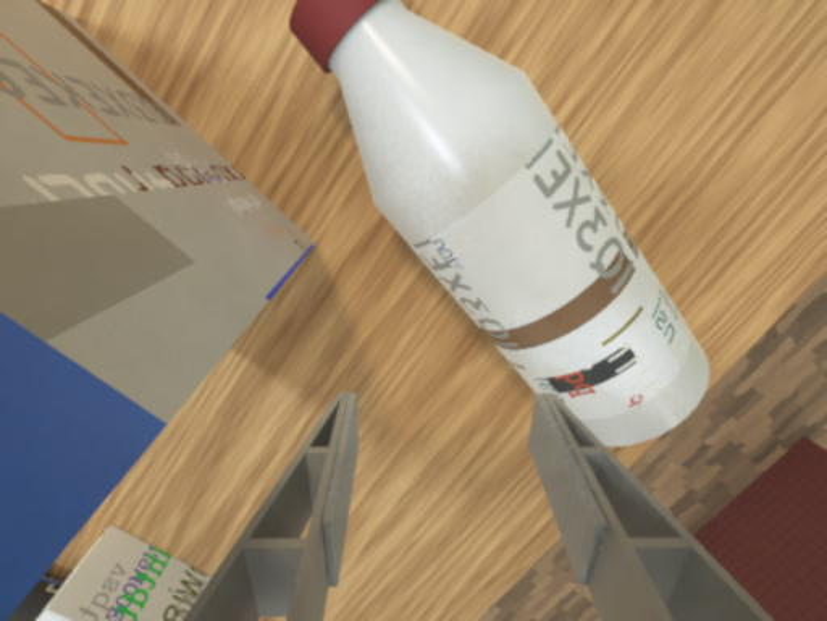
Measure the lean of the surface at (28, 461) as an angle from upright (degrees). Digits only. 0
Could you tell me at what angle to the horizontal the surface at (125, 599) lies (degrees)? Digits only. 90
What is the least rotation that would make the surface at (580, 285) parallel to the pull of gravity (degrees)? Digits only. 85
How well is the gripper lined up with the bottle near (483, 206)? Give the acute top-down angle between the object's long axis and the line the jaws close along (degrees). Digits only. 49
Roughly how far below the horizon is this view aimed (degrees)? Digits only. 70
